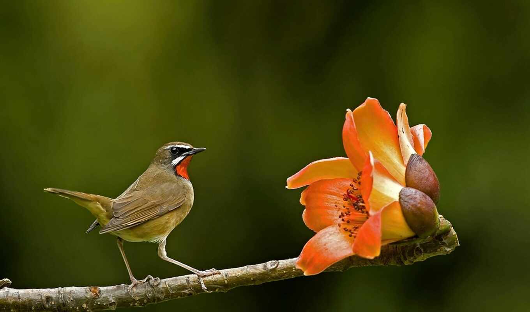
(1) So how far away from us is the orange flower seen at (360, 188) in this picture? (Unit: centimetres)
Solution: 73.2cm.
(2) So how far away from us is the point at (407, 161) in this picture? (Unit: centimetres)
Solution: 74.1cm.
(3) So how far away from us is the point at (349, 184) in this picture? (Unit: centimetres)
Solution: 76.0cm.
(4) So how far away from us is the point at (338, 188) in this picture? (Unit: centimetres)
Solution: 76.3cm.
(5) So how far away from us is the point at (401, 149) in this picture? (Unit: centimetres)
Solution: 74.4cm.
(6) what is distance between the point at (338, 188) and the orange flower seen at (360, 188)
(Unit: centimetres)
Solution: 3.4cm.
